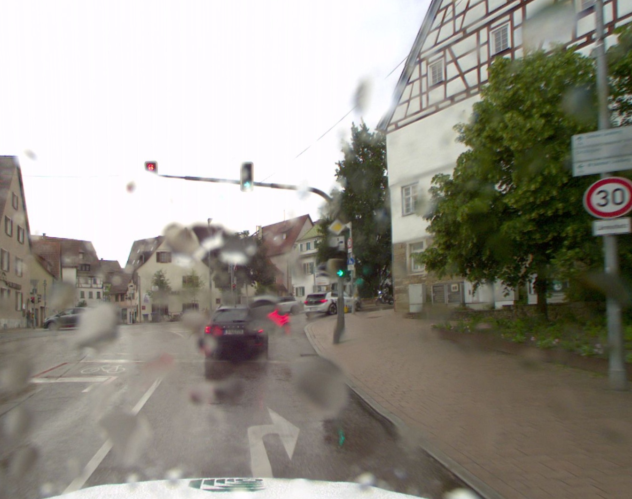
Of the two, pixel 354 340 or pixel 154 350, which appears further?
pixel 354 340

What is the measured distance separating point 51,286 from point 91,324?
28537 millimetres

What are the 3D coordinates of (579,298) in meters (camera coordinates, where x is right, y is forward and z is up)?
(8.91, 18.26, -1.84)

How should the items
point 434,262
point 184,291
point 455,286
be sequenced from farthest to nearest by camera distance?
point 184,291
point 455,286
point 434,262

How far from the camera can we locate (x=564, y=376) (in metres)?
8.68

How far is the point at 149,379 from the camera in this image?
8653 mm

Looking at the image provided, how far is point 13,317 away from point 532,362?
40143 millimetres

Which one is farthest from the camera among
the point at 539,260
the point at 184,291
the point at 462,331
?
the point at 184,291

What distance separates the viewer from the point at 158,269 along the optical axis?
51.7 meters

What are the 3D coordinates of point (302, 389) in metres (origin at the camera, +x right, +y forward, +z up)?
(-0.29, 8.33, -2.56)

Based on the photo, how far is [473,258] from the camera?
1499 cm

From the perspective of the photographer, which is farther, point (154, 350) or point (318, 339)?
point (318, 339)

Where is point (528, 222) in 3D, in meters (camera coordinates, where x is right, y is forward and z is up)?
(4.93, 12.59, 0.55)

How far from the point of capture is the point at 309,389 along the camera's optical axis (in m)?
8.39

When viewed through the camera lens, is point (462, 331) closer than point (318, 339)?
Yes

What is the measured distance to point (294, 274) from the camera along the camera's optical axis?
68708mm

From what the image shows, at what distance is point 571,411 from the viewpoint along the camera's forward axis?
20.9ft

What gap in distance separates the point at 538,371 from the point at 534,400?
2.27 metres

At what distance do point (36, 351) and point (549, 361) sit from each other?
14.0 m

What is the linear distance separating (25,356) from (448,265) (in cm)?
1293

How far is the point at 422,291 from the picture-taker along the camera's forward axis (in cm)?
2425

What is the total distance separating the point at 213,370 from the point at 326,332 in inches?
319

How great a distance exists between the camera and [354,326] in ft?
66.9
